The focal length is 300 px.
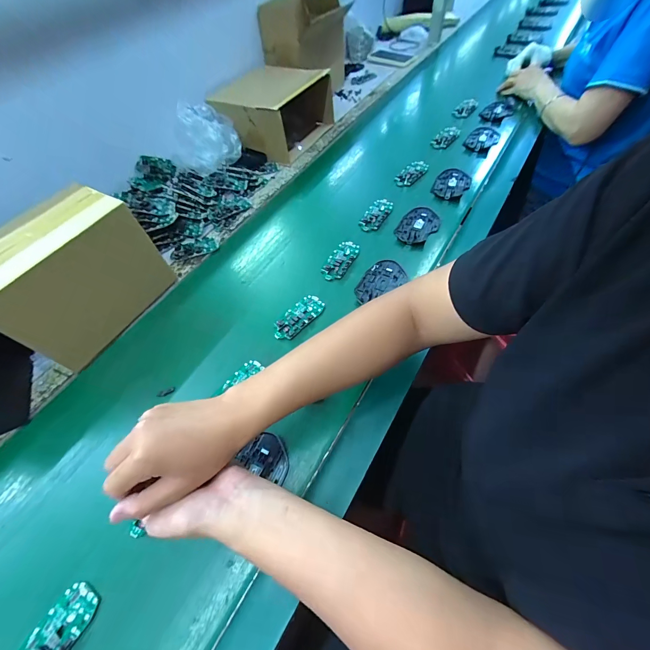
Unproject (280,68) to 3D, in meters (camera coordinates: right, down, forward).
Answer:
(-0.121, -0.697, 0.829)

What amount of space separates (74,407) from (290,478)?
363 millimetres

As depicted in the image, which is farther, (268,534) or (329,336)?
(329,336)

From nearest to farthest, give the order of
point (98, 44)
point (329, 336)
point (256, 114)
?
1. point (329, 336)
2. point (256, 114)
3. point (98, 44)

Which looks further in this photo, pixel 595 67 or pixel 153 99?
pixel 153 99

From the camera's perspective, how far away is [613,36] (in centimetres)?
64.3

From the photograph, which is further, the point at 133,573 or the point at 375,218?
the point at 375,218

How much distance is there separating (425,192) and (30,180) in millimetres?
2129

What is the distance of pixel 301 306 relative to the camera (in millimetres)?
533

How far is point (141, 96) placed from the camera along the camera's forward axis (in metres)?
1.394

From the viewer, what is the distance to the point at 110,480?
0.860 ft

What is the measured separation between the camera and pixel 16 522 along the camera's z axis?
434mm

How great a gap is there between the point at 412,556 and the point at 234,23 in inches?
58.06

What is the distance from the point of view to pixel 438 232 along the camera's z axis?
0.607 meters

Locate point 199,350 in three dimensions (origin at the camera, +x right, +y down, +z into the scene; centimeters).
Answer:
(-22.4, 4.6, 54.4)

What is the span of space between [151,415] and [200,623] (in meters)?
0.238

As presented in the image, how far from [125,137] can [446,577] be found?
2.108m

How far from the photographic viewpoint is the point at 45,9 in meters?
1.158

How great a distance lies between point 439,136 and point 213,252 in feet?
2.122

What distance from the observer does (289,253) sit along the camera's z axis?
63.2 centimetres

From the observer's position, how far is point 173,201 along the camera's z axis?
0.638 m

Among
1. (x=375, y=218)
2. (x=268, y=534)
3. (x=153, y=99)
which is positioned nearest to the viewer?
(x=268, y=534)

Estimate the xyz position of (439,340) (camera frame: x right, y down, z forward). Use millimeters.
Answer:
(134, 18, 357)
